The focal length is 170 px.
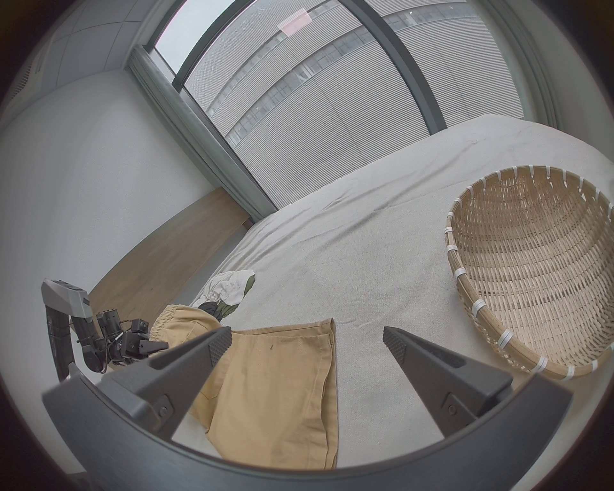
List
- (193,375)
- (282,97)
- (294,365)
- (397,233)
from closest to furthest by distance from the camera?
(193,375) → (294,365) → (397,233) → (282,97)

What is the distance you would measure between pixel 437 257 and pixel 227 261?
1.103 meters

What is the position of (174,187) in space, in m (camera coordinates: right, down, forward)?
(-1.051, -0.467, 1.064)

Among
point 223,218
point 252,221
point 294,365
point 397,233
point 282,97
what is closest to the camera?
point 294,365

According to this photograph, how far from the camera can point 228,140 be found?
1.206 metres

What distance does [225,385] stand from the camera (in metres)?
0.261

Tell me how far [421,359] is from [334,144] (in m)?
1.253

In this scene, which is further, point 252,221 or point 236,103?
point 252,221

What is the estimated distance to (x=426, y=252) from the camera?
0.784 ft

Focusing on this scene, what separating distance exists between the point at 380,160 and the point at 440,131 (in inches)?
16.28

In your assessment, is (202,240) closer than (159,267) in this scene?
No

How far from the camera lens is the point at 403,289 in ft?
0.726

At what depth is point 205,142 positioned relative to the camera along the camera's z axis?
41.77 inches

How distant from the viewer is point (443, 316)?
154mm

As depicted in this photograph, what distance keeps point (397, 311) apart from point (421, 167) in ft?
1.730

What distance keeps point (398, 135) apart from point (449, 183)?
836mm

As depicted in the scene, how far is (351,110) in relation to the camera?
2.855 ft

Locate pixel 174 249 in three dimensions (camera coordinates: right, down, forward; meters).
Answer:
(-0.860, 0.021, 0.907)

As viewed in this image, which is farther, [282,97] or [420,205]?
[282,97]

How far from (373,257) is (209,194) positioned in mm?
1400

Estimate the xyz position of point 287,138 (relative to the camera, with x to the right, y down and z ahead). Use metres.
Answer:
(-0.141, -0.803, 1.100)

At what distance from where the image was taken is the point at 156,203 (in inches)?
36.59

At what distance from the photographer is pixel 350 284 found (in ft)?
0.974
